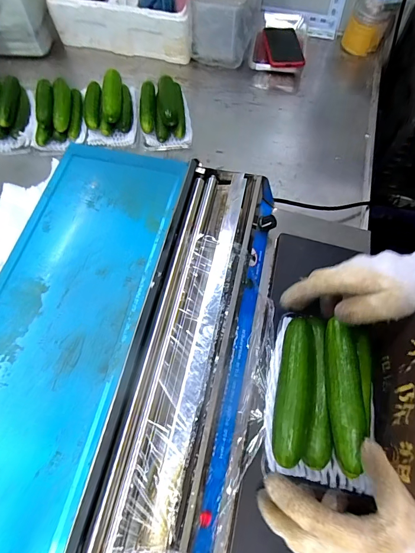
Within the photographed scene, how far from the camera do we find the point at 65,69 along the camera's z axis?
0.817 metres

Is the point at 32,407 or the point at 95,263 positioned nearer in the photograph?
the point at 32,407

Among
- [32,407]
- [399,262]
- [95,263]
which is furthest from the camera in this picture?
[95,263]

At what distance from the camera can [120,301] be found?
0.360 m

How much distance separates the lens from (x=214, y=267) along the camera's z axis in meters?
0.372

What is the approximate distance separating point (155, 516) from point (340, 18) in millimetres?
1066

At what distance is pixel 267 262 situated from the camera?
453mm

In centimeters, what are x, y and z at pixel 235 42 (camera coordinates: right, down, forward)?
(6.2, -52.0, 74.0)

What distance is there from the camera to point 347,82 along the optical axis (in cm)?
79.4

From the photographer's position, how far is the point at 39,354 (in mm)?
334

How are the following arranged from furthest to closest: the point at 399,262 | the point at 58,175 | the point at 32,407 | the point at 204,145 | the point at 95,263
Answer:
1. the point at 204,145
2. the point at 58,175
3. the point at 95,263
4. the point at 399,262
5. the point at 32,407

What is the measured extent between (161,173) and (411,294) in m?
0.320

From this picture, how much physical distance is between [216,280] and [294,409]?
14.9 centimetres

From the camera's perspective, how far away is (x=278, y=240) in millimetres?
455

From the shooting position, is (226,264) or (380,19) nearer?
(226,264)

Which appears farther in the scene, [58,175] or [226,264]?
[58,175]

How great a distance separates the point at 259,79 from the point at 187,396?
2.493 feet

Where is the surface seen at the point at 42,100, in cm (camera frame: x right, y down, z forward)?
(-32.6, -34.8, 65.8)

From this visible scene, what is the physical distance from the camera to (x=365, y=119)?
748 mm

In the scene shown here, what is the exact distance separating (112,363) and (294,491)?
0.647 ft

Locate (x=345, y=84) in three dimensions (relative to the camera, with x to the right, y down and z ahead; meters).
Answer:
(0.327, -0.456, 0.792)

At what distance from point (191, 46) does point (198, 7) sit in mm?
92

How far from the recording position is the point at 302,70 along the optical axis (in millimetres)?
777
